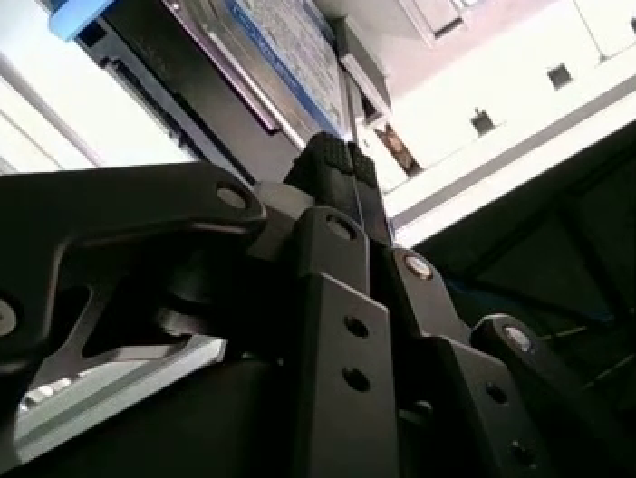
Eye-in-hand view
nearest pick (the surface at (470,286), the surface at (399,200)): The surface at (399,200).
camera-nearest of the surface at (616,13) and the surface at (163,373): The surface at (616,13).
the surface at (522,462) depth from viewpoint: 0.087m.
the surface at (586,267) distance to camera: 1.321m.
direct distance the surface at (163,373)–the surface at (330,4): 0.240m.
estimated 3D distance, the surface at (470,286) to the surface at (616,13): 1.052m.
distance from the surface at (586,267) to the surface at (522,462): 1.318m.
